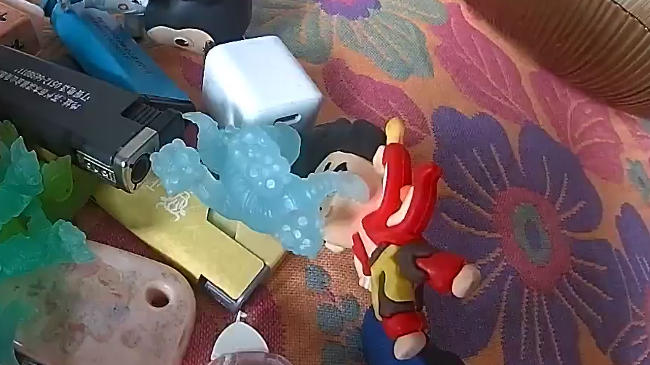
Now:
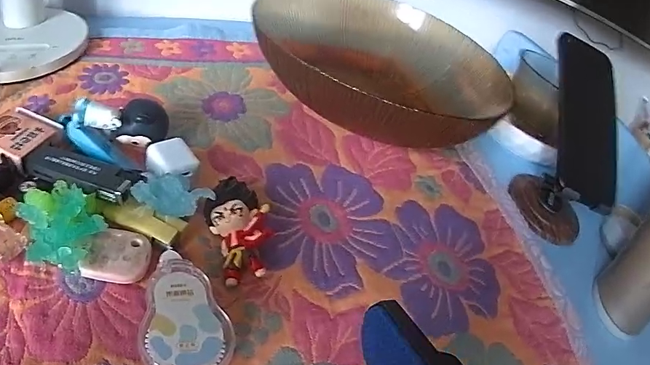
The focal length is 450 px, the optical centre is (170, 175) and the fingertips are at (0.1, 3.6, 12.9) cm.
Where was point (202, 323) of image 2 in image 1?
out of view
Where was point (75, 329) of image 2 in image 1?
out of view
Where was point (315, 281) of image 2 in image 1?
out of view
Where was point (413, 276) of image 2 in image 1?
[638, 358]
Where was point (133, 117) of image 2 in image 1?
out of view
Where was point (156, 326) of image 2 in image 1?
out of view
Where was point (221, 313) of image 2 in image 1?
out of view
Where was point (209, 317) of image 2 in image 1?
out of view
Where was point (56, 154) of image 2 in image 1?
[14, 64]
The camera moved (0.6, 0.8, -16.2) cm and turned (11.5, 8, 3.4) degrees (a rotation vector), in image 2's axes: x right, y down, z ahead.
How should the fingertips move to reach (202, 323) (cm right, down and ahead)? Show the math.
Match in image 1: out of view, so can't triangulate
Depth by eye ≈ 21.2 cm
Right of the camera ≈ 1.6 cm
Down from the camera ≈ 7.3 cm
Offset = (right, down, depth) - fingertips = (1.6, 7.3, 21.2) - (0.1, 3.6, 12.9) = (1.5, 3.7, 8.3) cm
Is that point where the fingertips would close? no
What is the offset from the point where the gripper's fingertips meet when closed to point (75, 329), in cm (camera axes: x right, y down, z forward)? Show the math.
Match in image 1: out of view, so can't triangulate
Depth by eye ≈ 22.1 cm
Right of the camera ≈ -4.9 cm
Down from the camera ≈ 8.0 cm
Offset = (right, down, depth) - fingertips = (-4.9, 8.0, 22.1) - (0.1, 3.6, 12.9) = (-5.0, 4.4, 9.2) cm
Is that point where the fingertips would close? no
